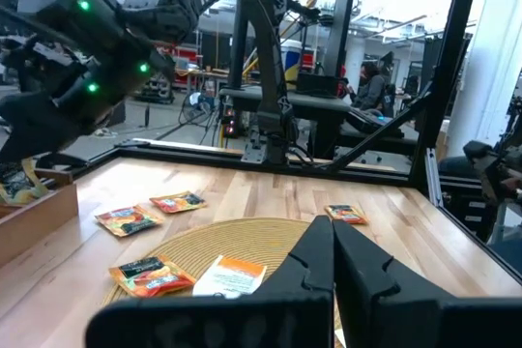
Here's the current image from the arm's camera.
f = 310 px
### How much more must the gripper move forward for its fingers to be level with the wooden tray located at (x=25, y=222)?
Along the gripper's pointing direction, the wooden tray located at (x=25, y=222) lies ahead of the fingertips by 228 mm.

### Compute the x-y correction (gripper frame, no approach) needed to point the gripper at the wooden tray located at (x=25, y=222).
In the gripper's own frame, pointing the fingers straight at the wooden tray located at (x=25, y=222) calls for a shift of 343 mm to the left and 120 mm down.

